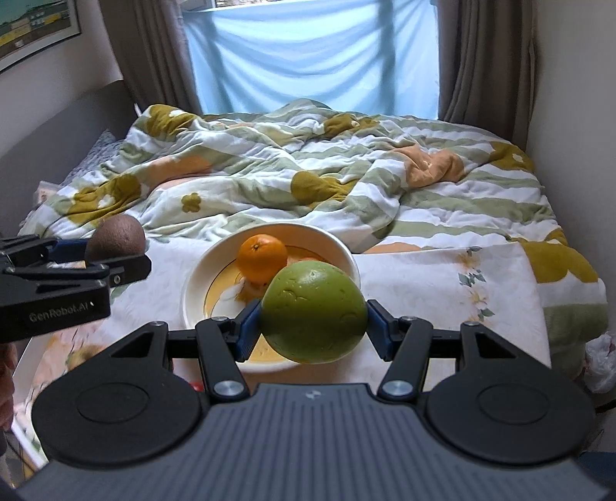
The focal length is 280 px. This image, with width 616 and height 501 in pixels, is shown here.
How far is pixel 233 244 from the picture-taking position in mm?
357

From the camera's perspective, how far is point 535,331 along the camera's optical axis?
227mm

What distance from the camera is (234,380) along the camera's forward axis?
0.061 meters

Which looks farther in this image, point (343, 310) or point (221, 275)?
point (221, 275)

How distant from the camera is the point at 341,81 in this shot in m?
1.282

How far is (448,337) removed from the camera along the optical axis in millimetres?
86

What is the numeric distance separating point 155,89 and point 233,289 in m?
1.462

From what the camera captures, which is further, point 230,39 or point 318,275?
point 230,39

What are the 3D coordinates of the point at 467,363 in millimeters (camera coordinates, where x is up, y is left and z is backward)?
(-34, -41, -63)

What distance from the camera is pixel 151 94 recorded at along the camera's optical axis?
1274mm

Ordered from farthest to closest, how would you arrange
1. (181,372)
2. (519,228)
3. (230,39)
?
(230,39) > (519,228) > (181,372)

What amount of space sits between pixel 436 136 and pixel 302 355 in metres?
1.054

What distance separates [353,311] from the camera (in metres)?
0.117

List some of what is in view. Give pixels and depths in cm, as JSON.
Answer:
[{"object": "bowl", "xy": [200, 278], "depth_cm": 32.6}, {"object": "green apple", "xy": [314, 312], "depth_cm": 11.2}]

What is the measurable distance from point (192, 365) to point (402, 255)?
0.288 m

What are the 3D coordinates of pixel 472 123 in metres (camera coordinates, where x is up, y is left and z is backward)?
(0.525, -0.745, -1.105)

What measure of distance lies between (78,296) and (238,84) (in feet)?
5.154

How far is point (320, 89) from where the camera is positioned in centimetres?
132.8
